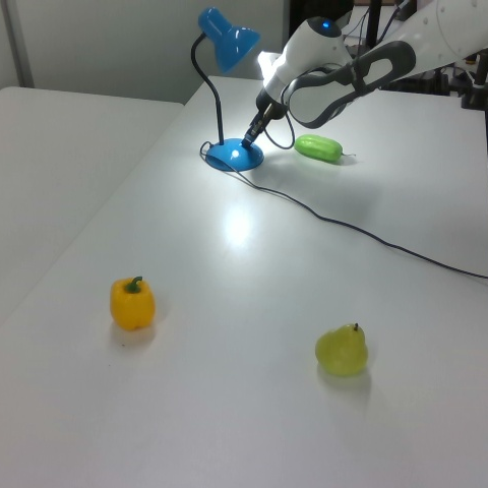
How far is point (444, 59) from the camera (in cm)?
104.1
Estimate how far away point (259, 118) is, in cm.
136.3
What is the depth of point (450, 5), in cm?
99.3
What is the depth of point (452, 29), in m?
0.996
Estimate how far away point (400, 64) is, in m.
1.047
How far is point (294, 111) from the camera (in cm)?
118.1
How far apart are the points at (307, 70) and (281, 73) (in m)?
0.058
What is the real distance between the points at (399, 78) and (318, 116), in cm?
15.9
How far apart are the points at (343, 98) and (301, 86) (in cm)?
8.4
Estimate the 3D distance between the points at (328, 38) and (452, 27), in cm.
25.0
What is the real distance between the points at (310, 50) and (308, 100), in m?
0.116
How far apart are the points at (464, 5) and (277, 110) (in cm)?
44.7
